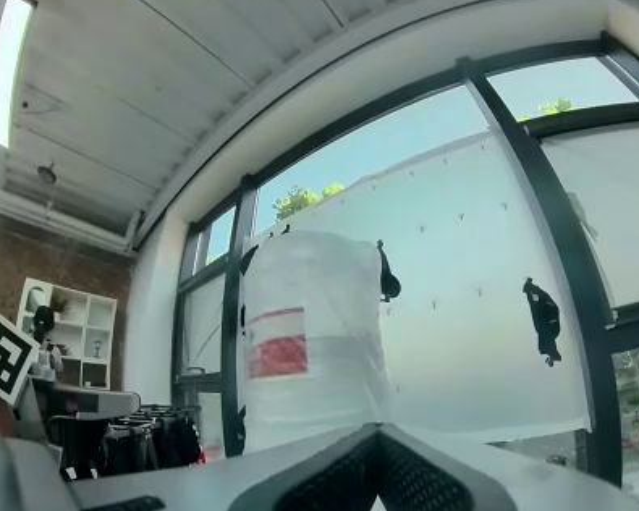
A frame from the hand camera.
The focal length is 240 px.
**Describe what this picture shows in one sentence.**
A tilted, wide-angle view of a room with large dark-framed windows, a translucent whitish object with a red label in front of them, and a cubby shelf against a brick wall on the left.

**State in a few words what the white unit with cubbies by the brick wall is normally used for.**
Storing and displaying items

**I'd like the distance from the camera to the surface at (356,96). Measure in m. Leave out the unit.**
1.472

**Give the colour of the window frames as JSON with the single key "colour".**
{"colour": "dark grey"}

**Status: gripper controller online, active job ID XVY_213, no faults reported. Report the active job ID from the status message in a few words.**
XVY_213

